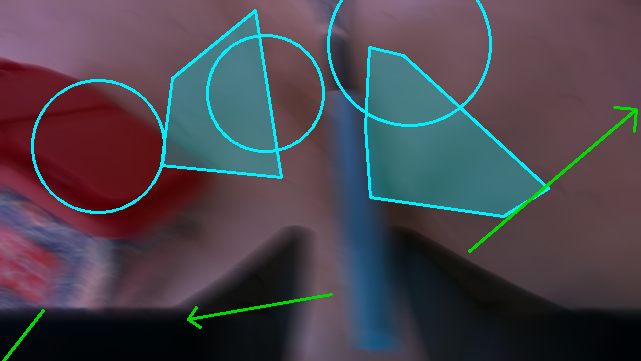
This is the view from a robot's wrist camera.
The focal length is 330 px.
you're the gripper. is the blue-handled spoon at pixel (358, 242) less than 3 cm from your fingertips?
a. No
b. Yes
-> b. Yes
